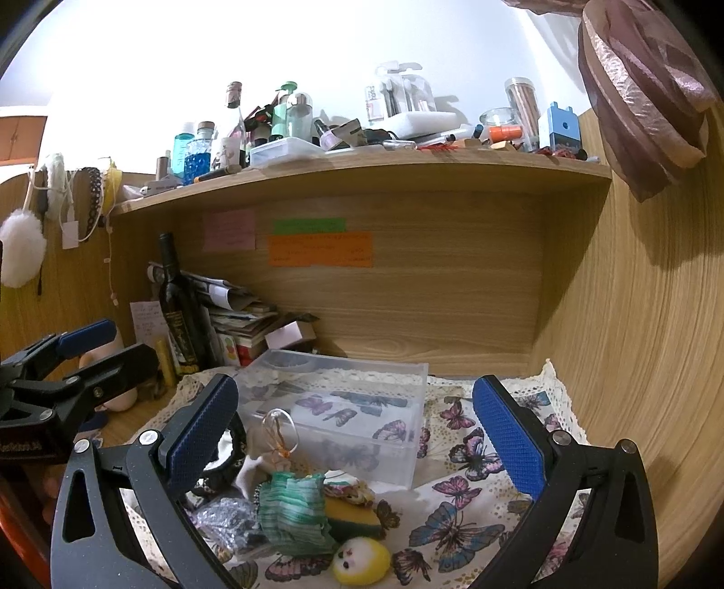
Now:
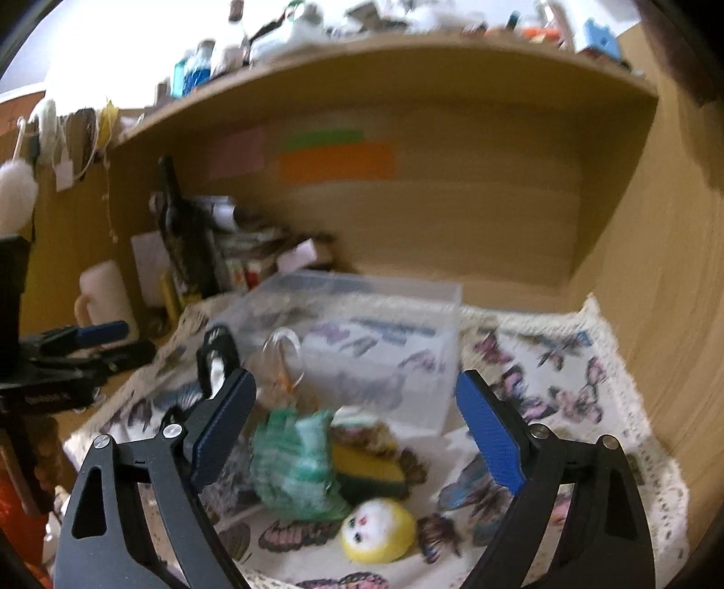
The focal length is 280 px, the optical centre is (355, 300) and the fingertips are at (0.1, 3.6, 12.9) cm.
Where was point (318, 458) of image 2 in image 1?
[314, 507]
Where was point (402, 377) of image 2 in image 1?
[376, 445]
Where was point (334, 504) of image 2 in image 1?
[325, 541]
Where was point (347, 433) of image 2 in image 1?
[334, 489]
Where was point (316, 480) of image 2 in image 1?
[312, 523]
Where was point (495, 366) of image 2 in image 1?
[458, 430]
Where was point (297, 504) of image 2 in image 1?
[297, 542]
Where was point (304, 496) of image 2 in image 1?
[303, 536]
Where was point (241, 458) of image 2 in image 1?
[248, 509]
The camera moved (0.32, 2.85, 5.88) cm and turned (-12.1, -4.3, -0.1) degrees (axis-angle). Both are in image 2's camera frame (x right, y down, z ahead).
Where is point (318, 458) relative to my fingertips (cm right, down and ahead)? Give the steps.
In image 1: (314, 507)
Lens distortion: too large to triangulate
Depth ≈ 13.1 cm
Right of the camera ≈ -1.9 cm
Down from the camera ≈ 8.4 cm
Offset = (right, down, depth) - fingertips = (-1.9, 8.4, 13.1) - (0.1, 3.6, 12.9) = (-2.0, 4.8, 0.2) cm
Between the fingers? no
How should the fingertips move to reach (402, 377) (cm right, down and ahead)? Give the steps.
In image 1: (376, 445)
Lens distortion: too large to triangulate
Depth ≈ 20.6 cm
Right of the camera ≈ 3.6 cm
Down from the camera ≈ 5.8 cm
Offset = (right, down, depth) - fingertips = (3.6, 5.8, 20.6) - (0.1, 3.6, 12.9) = (3.5, 2.2, 7.7) cm
Between the fingers? no
